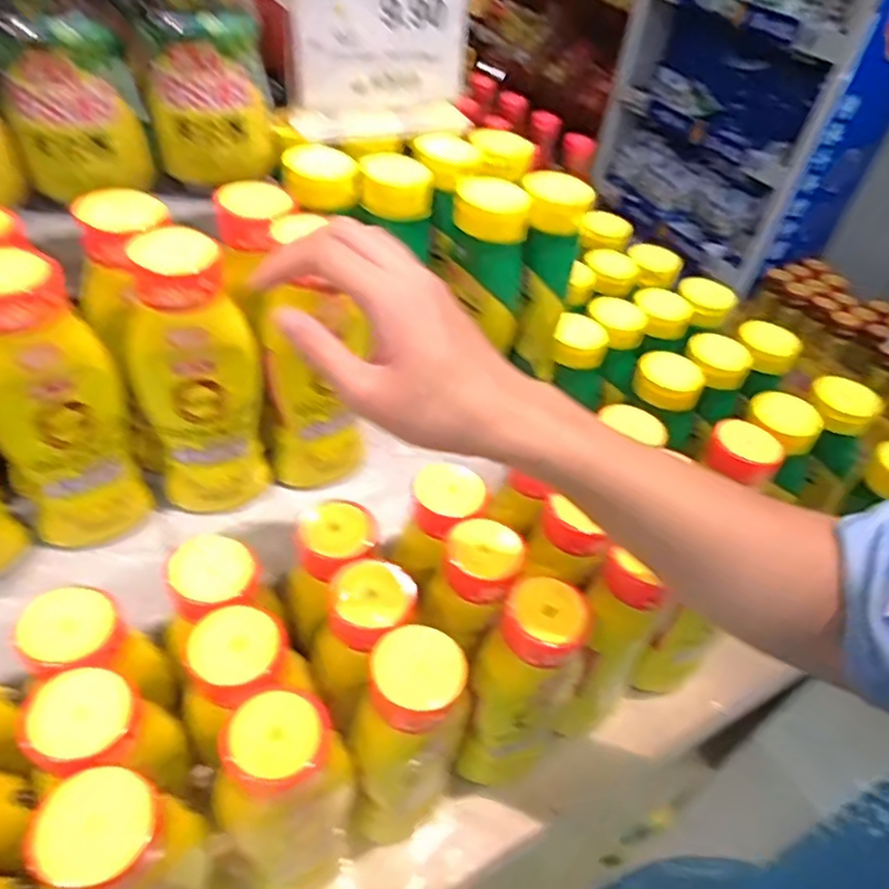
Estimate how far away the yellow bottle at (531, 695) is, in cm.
49.8
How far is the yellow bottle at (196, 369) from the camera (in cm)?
47.7
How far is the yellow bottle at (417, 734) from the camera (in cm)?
44.9
